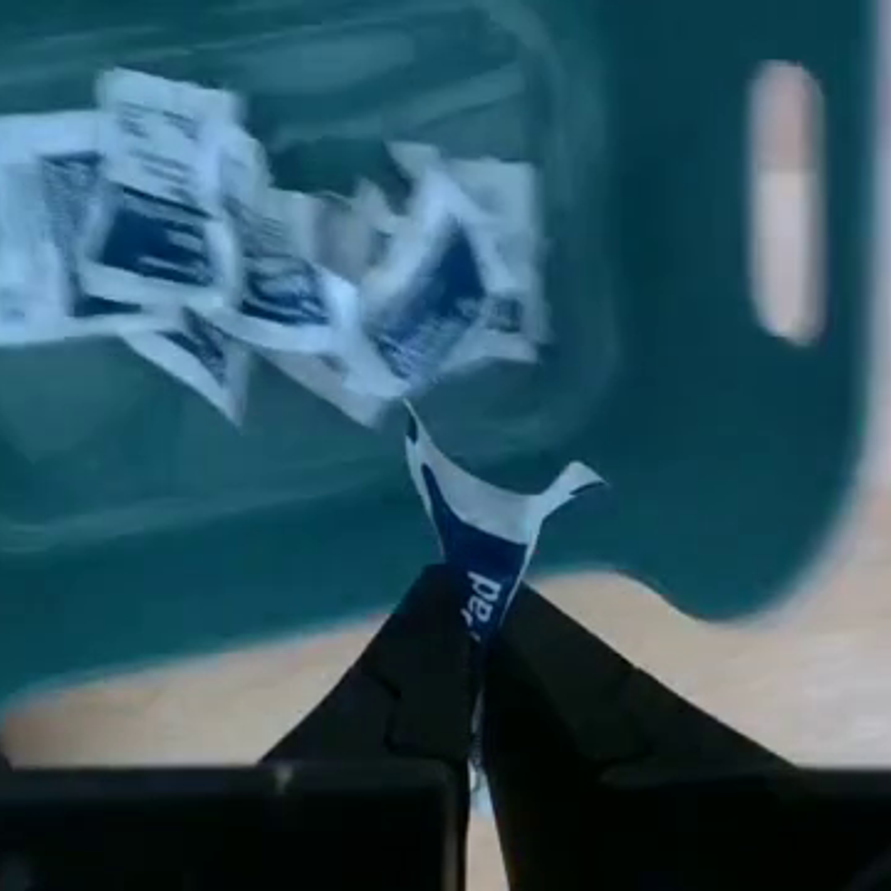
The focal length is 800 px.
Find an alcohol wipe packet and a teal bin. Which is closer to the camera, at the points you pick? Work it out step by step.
Alcohol wipe packet: at (16, 162), depth ~ 17.3 cm
Teal bin: at (16, 528), depth ~ 19.9 cm
Comparison: 17.3 < 19.9
Closer to the camera: alcohol wipe packet
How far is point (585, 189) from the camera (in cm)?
19.3
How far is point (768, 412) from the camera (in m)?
0.16
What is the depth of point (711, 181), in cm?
15.9
